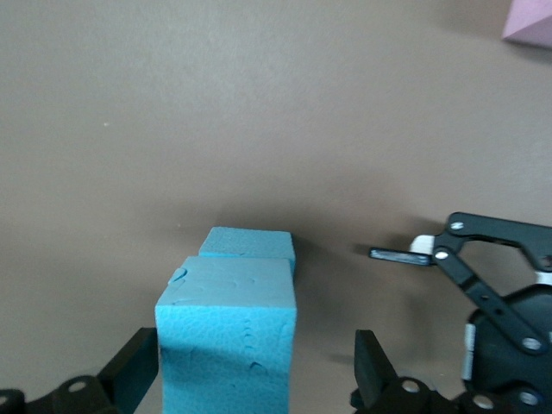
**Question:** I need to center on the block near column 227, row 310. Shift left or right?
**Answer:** left

